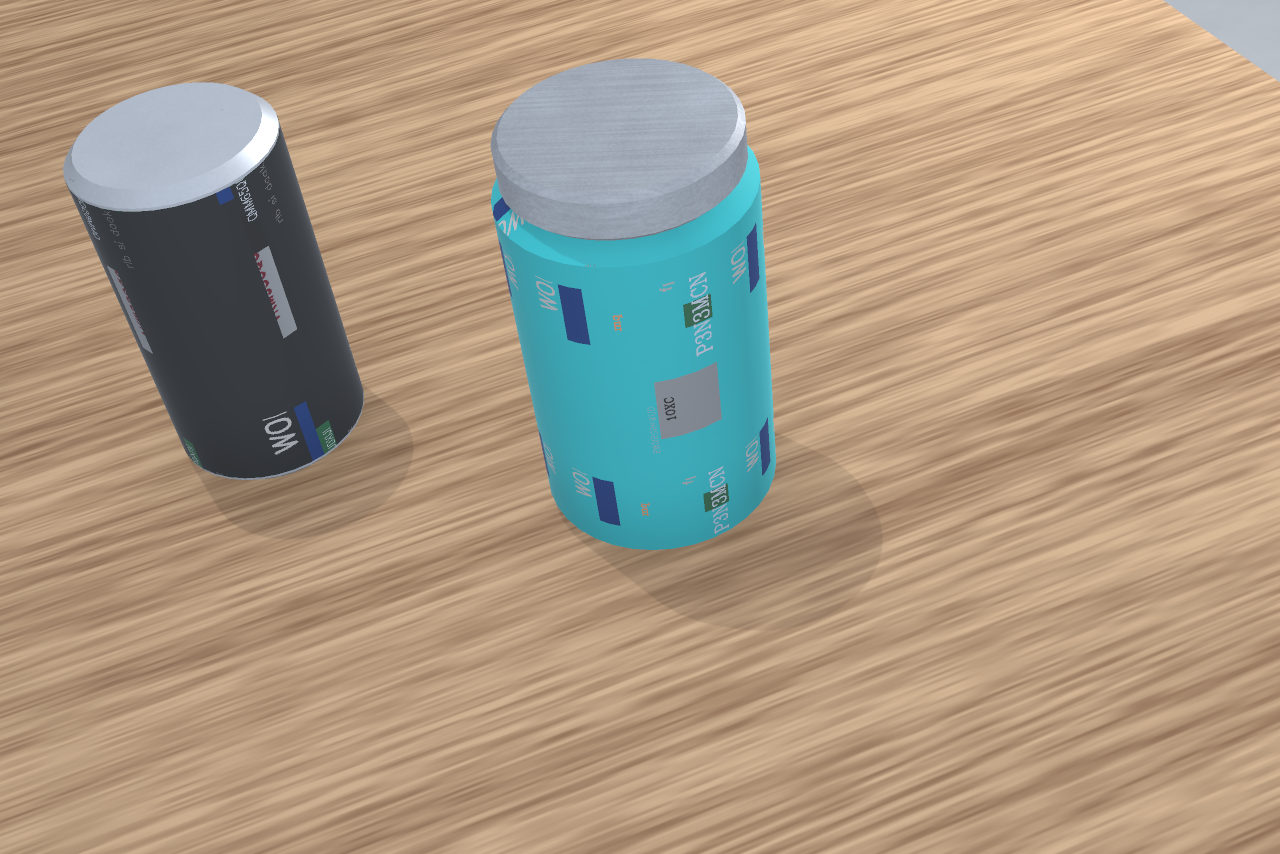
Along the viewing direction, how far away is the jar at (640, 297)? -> 39.7 centimetres
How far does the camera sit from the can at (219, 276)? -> 45.3 centimetres
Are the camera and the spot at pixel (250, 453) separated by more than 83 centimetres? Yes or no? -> No
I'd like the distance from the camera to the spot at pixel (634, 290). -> 39.5 centimetres
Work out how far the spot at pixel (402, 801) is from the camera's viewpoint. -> 41.8 centimetres
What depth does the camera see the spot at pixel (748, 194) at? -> 40.4 centimetres
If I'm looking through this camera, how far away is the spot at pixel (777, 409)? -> 51.6 centimetres
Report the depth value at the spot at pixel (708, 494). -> 45.4 centimetres
